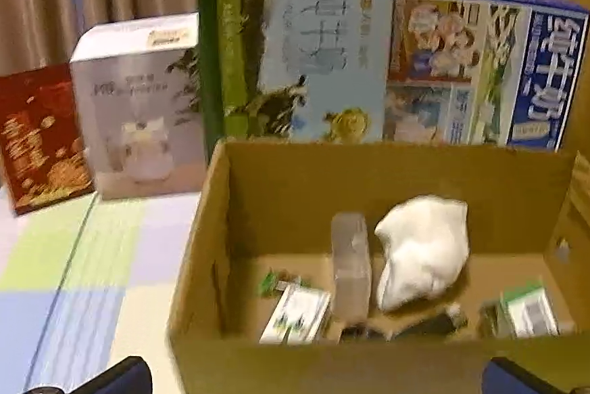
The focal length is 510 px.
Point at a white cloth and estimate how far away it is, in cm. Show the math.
Pixel: (423, 235)
Edge pixels: (420, 196), (423, 298)
Size in pixels = √((423 - 420)² + (298 - 196)²) = 102 px
Actual size ≈ 8.9 cm
Distance from the camera = focal length × actual size / size in pixels = 510 × 8.9 / 102 = 44.5 cm
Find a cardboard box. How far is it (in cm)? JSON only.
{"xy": [543, 216], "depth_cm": 47.8}
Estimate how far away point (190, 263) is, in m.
0.305
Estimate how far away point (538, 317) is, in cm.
29.7
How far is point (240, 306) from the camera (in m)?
0.452
